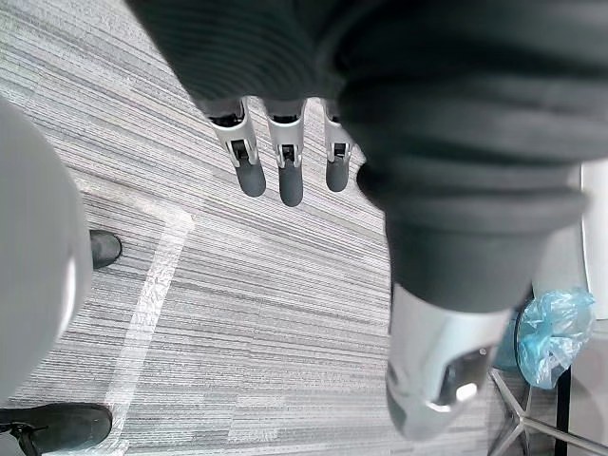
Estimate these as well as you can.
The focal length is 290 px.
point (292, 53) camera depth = 6.6cm
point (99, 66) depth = 47.3cm
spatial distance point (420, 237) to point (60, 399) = 60.2cm
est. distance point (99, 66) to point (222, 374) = 58.0cm
